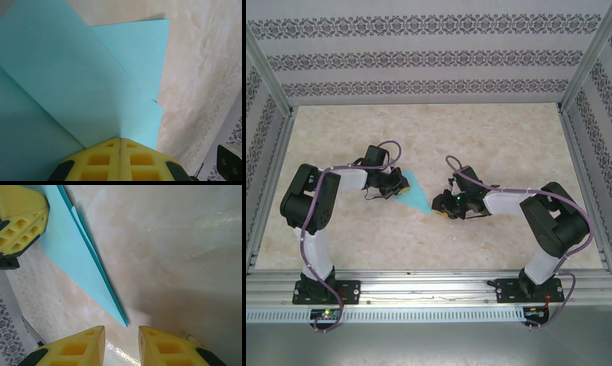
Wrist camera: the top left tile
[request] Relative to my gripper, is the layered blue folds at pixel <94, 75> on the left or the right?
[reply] Left
